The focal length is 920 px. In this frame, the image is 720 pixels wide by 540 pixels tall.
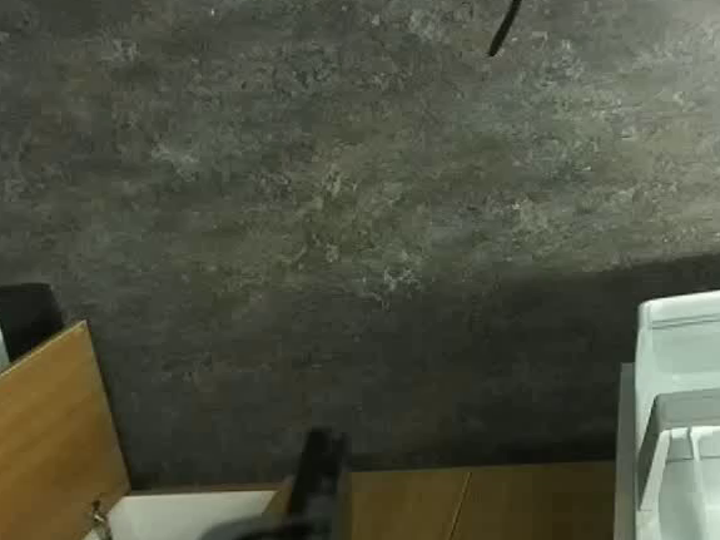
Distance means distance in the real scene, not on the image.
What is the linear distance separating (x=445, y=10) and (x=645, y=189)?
446 millimetres

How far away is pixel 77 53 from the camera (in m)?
1.784

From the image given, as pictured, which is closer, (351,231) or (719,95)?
(719,95)

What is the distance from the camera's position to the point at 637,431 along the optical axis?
108.7cm

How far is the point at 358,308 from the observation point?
1755 mm

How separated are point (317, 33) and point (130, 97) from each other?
0.393 metres

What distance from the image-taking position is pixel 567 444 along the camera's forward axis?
1.695 m

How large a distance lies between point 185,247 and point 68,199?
0.262 meters

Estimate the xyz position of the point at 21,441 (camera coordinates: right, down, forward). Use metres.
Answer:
(-0.574, 0.294, 1.586)

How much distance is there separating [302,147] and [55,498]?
77.2 cm

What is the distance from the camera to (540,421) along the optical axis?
170.0 cm

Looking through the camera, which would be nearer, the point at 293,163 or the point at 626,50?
the point at 626,50

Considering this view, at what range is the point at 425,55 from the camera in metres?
1.584

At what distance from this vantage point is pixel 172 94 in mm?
1751

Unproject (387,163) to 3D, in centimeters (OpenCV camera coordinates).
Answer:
(5.1, -18.8, 165.8)

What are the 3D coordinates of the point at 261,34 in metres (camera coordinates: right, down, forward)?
(-0.170, -0.410, 1.663)

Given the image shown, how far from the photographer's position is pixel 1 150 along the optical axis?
1895 millimetres

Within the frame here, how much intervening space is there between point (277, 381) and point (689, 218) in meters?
0.850

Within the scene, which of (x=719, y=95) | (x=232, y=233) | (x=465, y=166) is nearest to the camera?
(x=719, y=95)

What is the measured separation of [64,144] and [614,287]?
1085 mm

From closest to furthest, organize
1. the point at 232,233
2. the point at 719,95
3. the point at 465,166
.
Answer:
the point at 719,95, the point at 465,166, the point at 232,233

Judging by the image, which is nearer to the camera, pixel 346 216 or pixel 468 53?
pixel 468 53

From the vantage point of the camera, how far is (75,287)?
194.0cm
